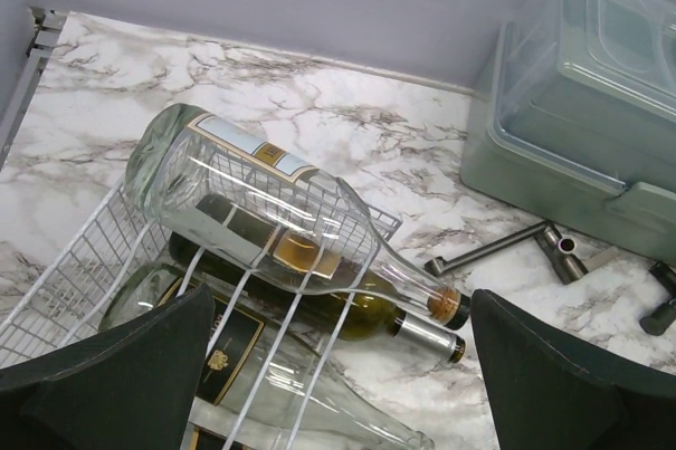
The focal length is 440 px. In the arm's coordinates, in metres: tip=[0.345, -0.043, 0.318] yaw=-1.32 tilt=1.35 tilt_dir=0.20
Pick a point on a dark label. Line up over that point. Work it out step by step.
Dark label: at (207, 444)
Spot straight below the gripper: (279, 395)
Error right in the image ≈ -0.050 m
Error up in the image ≈ -0.038 m
Image right, in the arm's axes = (cos(yaw), sin(yaw)) = (cos(-1.32), sin(-1.32)) = (0.248, -0.969)
Image up, in the arm's axes = (-sin(yaw), cos(yaw)) = (0.969, 0.248)
Move = error right × image right + error up × image up = -0.050 × (0.248, -0.969) + (-0.038) × (0.969, 0.248) = (-0.049, 0.039) m
Goal = tip + move = (0.345, -0.043) + (-0.049, 0.039) = (0.296, -0.004) m
Distance to move = √((-0.049)² + 0.039²) = 0.063 m
Lined up before moving (within 0.02 m)? 0.063 ≥ 0.02, so no
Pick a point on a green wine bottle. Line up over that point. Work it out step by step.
Green wine bottle: at (373, 316)
Spot straight below the gripper: (279, 395)
Error right in the image ≈ 0.082 m
Error up in the image ≈ 0.076 m
Image right, in the arm's axes = (cos(yaw), sin(yaw)) = (cos(-1.32), sin(-1.32)) = (0.248, -0.969)
Image up, in the arm's axes = (-sin(yaw), cos(yaw)) = (0.969, 0.248)
Move = error right × image right + error up × image up = 0.082 × (0.248, -0.969) + 0.076 × (0.969, 0.248) = (0.094, -0.061) m
Goal = tip + move = (0.345, -0.043) + (0.094, -0.061) = (0.439, -0.104) m
Distance to move = √(0.094² + (-0.061)²) = 0.112 m
Lined up before moving (within 0.02 m)? 0.112 ≥ 0.02, so no
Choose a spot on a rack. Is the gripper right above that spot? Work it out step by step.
Rack: at (60, 312)
Spot straight below the gripper: (279, 395)
Error right in the image ≈ -0.201 m
Error up in the image ≈ 0.074 m
Image right, in the arm's axes = (cos(yaw), sin(yaw)) = (cos(-1.32), sin(-1.32)) = (0.248, -0.969)
Image up, in the arm's axes = (-sin(yaw), cos(yaw)) = (0.969, 0.248)
Move = error right × image right + error up × image up = -0.201 × (0.248, -0.969) + 0.074 × (0.969, 0.248) = (0.022, 0.213) m
Goal = tip + move = (0.345, -0.043) + (0.022, 0.213) = (0.367, 0.170) m
Distance to move = √(0.022² + 0.213²) = 0.214 m
Lined up (within 0.02 m)? 0.214 ≥ 0.02, so no
